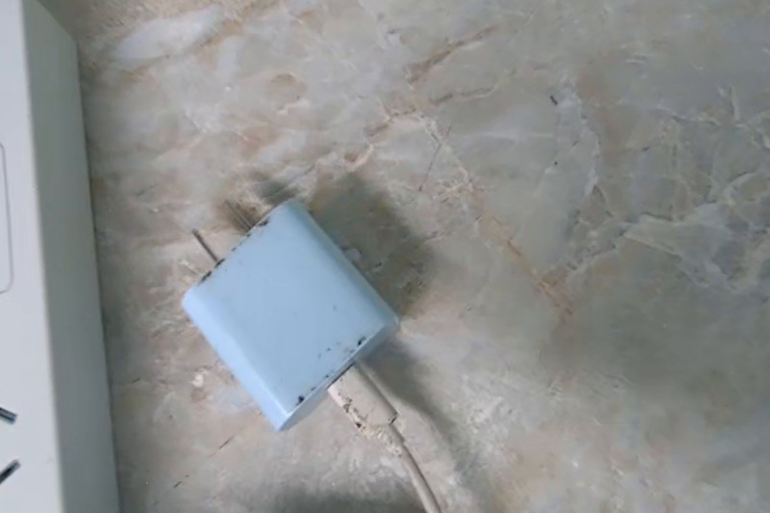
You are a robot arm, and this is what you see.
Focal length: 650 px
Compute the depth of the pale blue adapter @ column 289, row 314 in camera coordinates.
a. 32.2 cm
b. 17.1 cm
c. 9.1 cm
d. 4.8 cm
b
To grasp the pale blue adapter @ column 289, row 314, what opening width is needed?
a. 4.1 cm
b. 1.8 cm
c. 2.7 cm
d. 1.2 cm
a
